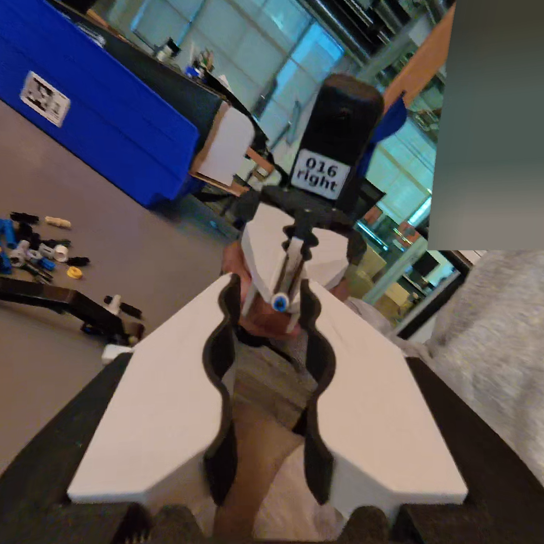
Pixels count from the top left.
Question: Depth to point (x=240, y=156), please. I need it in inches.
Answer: About 19 in from the camera.

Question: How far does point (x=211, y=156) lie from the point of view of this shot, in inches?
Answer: The camera is 18 in from point (x=211, y=156).

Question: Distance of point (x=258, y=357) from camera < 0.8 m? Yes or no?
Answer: yes

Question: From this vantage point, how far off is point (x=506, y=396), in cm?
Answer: Depth: 22 cm.

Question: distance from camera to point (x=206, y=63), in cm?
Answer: Maybe 238 cm.

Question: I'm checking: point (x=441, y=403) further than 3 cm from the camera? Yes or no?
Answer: yes

